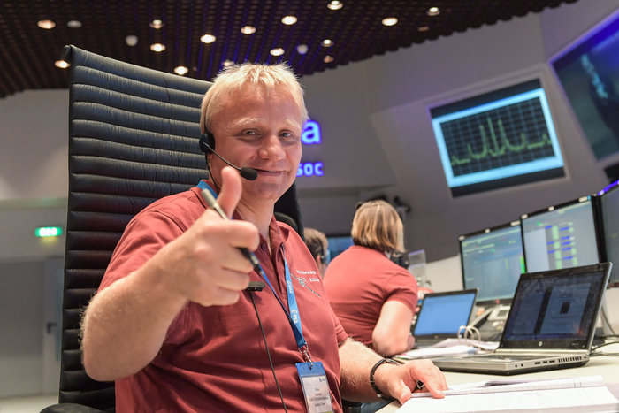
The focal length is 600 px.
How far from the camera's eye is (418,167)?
25.9ft

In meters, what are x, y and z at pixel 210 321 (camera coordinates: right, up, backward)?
(-0.18, -0.21, -1.10)

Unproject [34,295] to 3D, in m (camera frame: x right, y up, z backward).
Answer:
(-4.00, -1.30, -8.79)

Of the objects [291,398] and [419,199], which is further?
[419,199]

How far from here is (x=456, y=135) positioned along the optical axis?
729cm

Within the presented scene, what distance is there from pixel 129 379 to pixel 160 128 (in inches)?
28.5

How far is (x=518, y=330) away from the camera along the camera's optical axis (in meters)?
1.93

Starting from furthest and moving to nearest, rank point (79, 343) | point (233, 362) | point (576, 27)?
point (576, 27), point (79, 343), point (233, 362)

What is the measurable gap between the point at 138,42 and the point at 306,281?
19.0 ft

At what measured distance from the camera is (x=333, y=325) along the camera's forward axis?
1405 millimetres

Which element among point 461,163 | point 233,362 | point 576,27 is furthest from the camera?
point 461,163

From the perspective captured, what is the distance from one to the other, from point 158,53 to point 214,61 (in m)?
0.67

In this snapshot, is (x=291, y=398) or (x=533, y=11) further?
(x=533, y=11)

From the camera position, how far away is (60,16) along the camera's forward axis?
5812 millimetres

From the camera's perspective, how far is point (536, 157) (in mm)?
6766

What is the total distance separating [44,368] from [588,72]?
788 cm

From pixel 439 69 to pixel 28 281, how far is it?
6.42m

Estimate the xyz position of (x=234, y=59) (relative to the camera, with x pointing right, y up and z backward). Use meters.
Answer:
(-0.89, 1.75, -7.20)

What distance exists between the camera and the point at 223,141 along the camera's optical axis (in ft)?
4.21

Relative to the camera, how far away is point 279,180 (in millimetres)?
1280

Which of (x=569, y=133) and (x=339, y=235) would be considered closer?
(x=569, y=133)

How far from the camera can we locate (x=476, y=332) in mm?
2688

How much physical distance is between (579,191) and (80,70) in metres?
6.15
